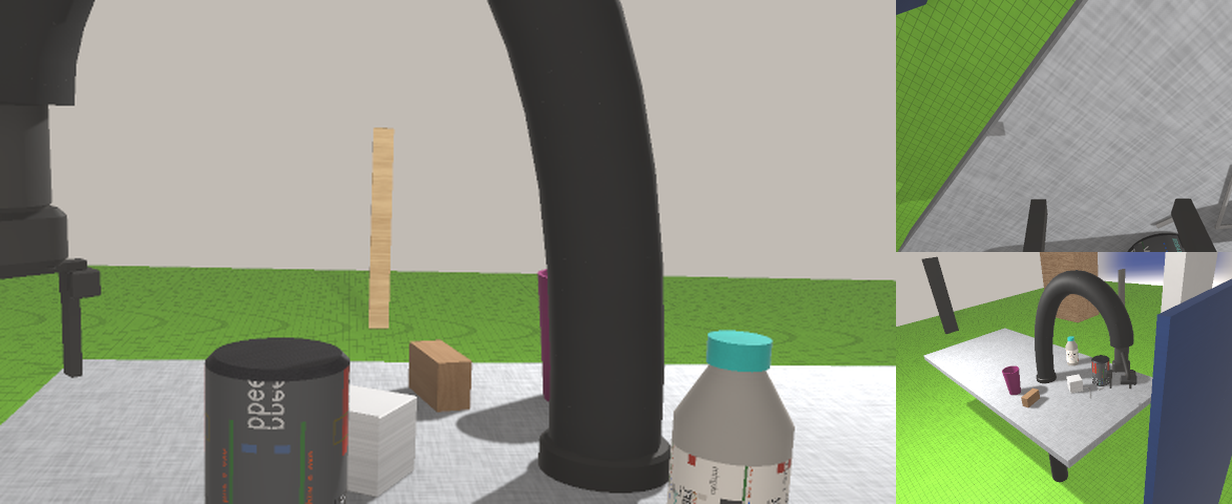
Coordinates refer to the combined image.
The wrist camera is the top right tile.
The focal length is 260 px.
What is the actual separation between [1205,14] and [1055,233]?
0.215 metres

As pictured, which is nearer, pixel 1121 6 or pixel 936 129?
pixel 1121 6

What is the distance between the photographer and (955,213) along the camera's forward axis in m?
0.233

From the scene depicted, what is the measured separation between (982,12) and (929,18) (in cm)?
15.2

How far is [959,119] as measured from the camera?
911mm

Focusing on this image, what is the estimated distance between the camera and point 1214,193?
220mm

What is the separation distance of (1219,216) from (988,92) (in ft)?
2.478

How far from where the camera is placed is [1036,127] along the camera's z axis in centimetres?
18.2

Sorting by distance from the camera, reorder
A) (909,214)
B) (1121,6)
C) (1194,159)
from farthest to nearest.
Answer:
1. (909,214)
2. (1194,159)
3. (1121,6)

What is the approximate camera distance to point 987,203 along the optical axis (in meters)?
0.226

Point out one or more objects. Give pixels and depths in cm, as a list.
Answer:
- hex key (1225, 203): 22.2 cm

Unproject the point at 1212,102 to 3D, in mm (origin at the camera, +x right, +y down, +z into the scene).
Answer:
(99, -15, 172)

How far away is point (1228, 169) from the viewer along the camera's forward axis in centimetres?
20.5

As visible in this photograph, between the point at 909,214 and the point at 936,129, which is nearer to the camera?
the point at 936,129

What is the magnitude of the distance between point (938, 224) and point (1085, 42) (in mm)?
211

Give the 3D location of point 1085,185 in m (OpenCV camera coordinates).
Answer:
(0.017, 0.049, 0.214)

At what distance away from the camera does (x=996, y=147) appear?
192mm

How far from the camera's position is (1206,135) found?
0.611 feet
